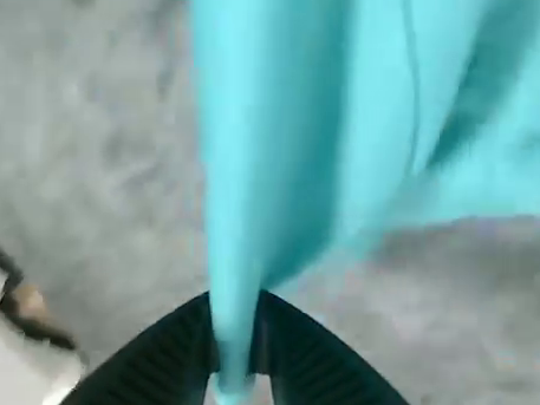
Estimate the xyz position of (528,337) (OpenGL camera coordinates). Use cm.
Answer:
(7.6, -4.0, -15.5)

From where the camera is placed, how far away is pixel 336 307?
0.568 feet

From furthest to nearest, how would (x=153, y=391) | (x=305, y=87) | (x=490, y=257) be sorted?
(x=490, y=257) > (x=305, y=87) > (x=153, y=391)

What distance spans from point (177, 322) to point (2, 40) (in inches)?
3.82

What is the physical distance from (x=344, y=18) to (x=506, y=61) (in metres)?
0.036

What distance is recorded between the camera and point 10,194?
0.629 ft

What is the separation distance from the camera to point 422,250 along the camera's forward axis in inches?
5.88

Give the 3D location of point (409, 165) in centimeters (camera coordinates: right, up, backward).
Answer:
(3.2, 0.8, -12.4)

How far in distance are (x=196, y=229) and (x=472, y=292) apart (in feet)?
0.283

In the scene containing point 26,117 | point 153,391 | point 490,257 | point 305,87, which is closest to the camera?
point 153,391

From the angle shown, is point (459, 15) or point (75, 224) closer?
point (459, 15)

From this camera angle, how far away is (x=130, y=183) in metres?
0.170

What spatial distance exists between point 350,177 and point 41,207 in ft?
0.383

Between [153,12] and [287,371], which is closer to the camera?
[287,371]

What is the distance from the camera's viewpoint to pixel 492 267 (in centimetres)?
14.5

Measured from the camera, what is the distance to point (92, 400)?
0.296 ft

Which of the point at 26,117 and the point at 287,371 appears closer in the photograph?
the point at 287,371

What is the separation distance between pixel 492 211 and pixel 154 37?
0.315ft

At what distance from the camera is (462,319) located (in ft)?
0.522

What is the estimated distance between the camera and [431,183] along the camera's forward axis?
12.8 cm

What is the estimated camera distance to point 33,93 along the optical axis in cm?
16.1

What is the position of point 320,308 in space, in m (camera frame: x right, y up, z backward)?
(0.017, -0.035, -0.176)

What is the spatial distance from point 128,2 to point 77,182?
0.221 feet
